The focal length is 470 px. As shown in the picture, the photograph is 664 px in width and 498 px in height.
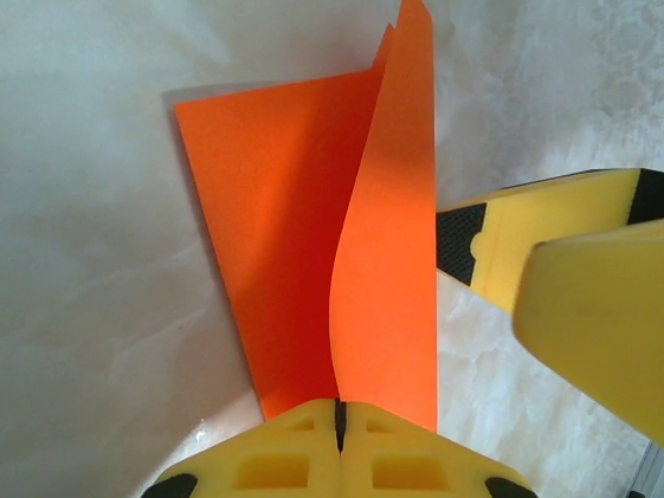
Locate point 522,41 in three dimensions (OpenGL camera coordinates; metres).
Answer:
(0.074, 0.080, -0.180)

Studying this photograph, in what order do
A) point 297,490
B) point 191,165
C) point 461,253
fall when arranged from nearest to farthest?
1. point 297,490
2. point 191,165
3. point 461,253

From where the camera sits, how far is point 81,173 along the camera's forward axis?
3.03 inches

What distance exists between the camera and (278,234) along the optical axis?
10.3 cm

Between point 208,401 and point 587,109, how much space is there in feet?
0.76

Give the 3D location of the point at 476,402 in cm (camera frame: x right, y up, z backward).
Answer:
(5.7, -6.0, -18.1)

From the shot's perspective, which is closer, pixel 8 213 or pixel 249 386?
pixel 8 213

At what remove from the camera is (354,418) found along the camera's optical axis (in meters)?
0.08

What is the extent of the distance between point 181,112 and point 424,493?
7.5cm

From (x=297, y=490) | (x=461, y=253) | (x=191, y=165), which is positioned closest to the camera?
(x=297, y=490)

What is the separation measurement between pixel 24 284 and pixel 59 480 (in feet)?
0.11

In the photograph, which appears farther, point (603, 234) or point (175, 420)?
point (175, 420)

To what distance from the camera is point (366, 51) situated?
0.12 metres

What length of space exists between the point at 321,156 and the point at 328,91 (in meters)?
0.01

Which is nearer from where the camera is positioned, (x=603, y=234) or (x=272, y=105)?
(x=603, y=234)

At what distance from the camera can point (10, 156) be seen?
0.230 ft

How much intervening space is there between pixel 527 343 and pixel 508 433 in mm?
167

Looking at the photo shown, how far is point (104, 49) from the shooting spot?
7.8cm

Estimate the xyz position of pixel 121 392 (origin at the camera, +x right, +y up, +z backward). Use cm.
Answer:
(-3.8, -2.6, -8.5)

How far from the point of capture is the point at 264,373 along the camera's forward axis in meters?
0.10

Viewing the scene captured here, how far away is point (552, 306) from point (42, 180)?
0.255 ft

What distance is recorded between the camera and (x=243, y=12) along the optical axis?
95 millimetres

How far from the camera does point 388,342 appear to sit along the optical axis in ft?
0.35
